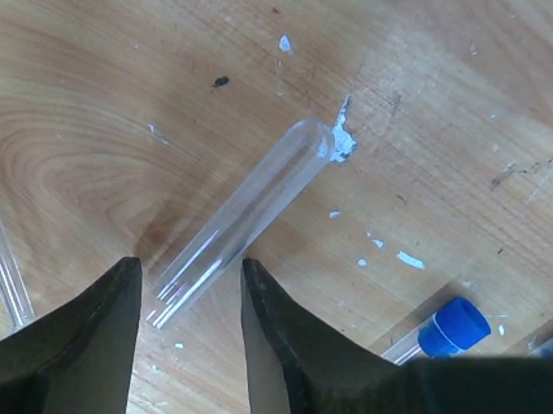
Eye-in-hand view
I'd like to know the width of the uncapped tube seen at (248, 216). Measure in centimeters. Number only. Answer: 1.4
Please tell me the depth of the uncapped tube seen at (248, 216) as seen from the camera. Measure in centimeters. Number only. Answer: 14.2
